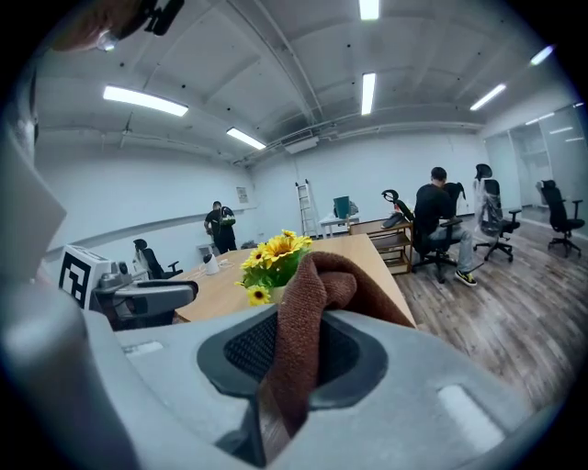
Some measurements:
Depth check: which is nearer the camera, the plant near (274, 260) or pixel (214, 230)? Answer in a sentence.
Of pixel (214, 230) and the plant near (274, 260), the one nearer the lens is the plant near (274, 260).
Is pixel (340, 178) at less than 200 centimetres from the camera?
No.
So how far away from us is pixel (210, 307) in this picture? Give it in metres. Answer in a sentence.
Along the camera's viewing axis, pixel (210, 307) is 0.377 metres out.
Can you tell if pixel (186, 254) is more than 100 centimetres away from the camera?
Yes.
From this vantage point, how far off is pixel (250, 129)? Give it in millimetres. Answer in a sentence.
From the viewpoint of this photo, pixel (250, 129) is 2962 millimetres away.
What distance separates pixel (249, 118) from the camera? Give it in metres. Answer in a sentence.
Seen from the camera, pixel (249, 118) lies at a depth of 2.637 metres.
